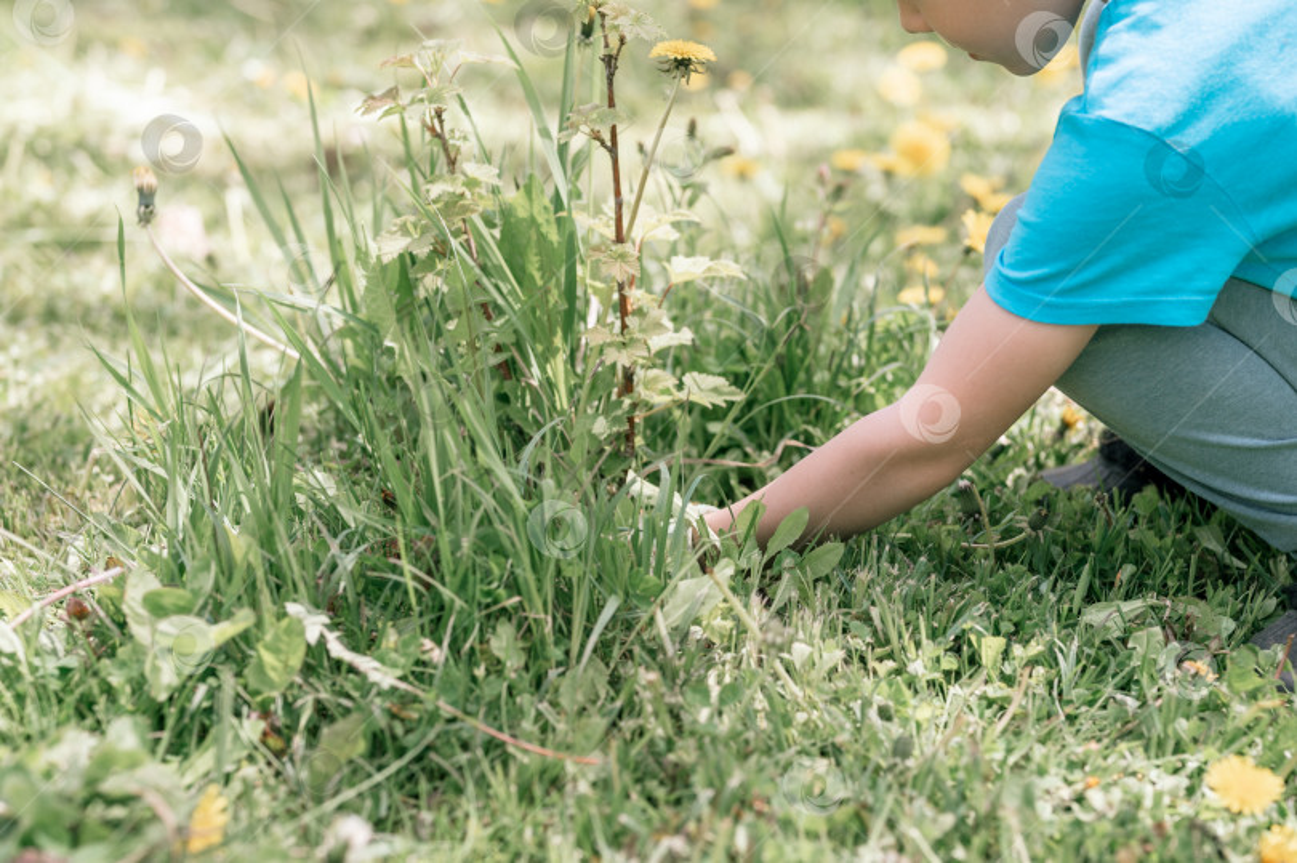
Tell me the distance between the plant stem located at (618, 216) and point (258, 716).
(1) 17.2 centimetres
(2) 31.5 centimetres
2
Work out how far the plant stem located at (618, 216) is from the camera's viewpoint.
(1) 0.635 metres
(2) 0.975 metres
2
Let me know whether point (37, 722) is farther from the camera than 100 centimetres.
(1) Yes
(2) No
2
